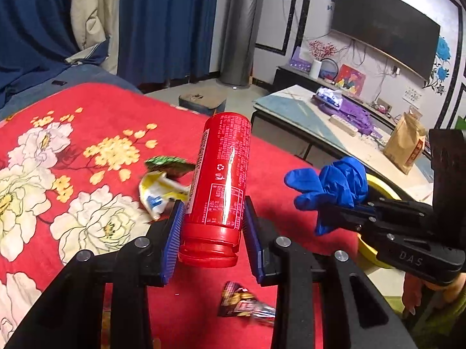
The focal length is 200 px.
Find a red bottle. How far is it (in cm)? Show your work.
Position in the image: (221, 179)
Opposite edges: (190, 186), (245, 193)
Apparent span = √((245 - 190)² + (193 - 186)²) = 55 px
Physical span ≈ 3.1 cm
Distance from the camera = focal length × physical span / apparent span = 200 × 3.1 / 55 = 11.3 cm
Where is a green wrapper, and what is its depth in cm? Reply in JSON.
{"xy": [169, 165], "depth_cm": 18.7}
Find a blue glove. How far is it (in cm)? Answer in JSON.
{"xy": [336, 185], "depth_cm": 14.3}
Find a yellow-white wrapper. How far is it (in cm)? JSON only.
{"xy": [158, 192], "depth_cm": 19.6}
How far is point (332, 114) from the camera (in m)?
0.916
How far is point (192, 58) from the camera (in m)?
2.020
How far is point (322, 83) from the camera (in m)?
1.600
